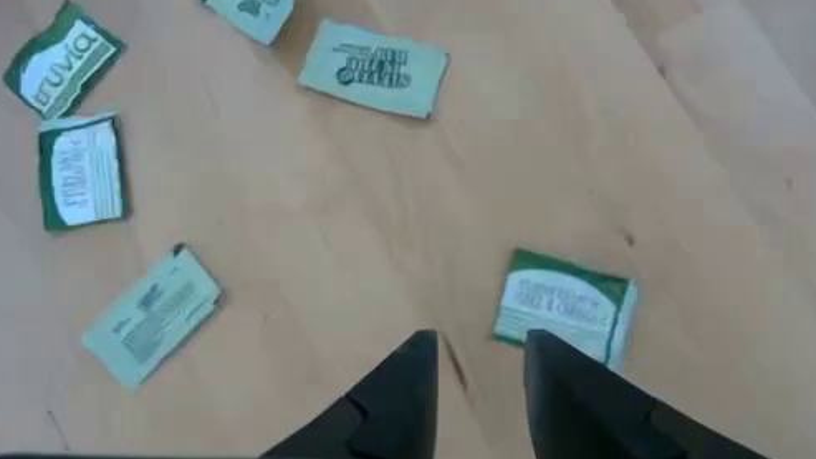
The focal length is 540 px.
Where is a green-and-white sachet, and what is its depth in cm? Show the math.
Position in the image: (381, 70)
Edges: (308, 53), (440, 86)
Apparent size = √((440 - 308)² + (86 - 53)²) = 136 px
True size ≈ 6.2 cm
Depth = focal length × true size / apparent size = 540 × 6.2 / 136 = 24.6 cm
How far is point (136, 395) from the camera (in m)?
0.225
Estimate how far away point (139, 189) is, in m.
0.238
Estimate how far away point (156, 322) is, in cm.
22.9
